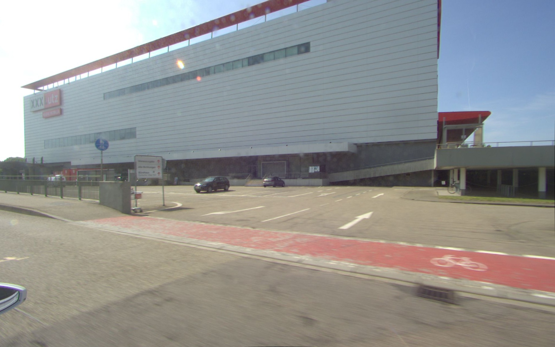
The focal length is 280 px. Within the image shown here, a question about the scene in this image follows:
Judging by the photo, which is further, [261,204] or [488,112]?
[488,112]

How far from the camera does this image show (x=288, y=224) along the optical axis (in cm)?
949

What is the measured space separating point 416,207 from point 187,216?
1117 cm

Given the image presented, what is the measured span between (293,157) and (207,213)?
36.5 m

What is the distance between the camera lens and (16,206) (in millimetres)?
12468

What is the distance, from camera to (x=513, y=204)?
1640 centimetres

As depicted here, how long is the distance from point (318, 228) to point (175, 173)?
54528mm

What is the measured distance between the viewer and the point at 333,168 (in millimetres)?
44734

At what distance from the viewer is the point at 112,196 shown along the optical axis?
42.0ft

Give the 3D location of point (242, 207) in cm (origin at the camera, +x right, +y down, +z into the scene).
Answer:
(-187, 143, 1498)

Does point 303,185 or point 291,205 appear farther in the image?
point 303,185

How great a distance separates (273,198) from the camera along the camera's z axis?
21050 millimetres

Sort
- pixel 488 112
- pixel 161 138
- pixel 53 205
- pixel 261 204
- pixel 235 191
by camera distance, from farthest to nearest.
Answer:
pixel 161 138, pixel 488 112, pixel 235 191, pixel 261 204, pixel 53 205

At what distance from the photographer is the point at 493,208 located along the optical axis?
14.8 meters

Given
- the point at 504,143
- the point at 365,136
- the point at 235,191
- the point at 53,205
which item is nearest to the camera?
the point at 53,205

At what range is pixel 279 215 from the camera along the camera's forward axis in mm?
11508

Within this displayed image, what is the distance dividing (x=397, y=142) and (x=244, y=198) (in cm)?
2746

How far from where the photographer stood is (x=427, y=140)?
125ft

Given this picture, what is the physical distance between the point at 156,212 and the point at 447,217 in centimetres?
1204

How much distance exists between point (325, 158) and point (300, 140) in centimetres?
500

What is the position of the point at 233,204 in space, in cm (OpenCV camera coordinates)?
(-253, 142, 1618)

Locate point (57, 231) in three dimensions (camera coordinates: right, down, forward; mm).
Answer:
(-5949, 1377, 7662)

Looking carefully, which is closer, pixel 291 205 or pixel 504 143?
pixel 291 205
